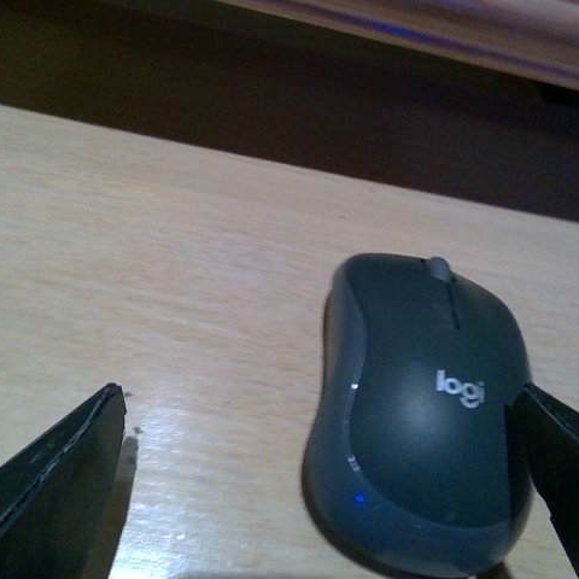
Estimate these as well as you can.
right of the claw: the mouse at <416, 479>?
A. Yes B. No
A.
